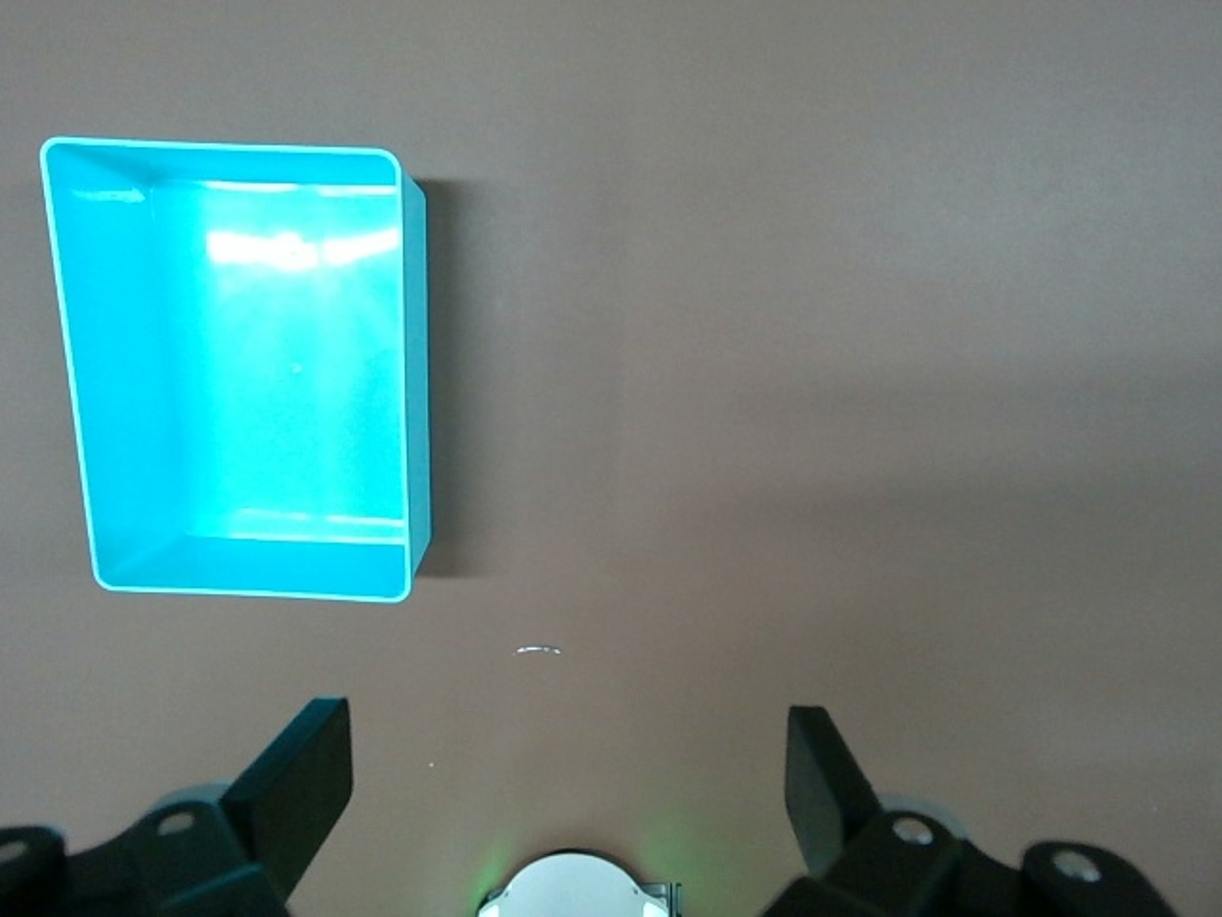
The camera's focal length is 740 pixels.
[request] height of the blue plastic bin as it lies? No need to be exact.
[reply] Its top is 0.10 m up.
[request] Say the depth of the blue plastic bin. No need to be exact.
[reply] Around 0.61 m.
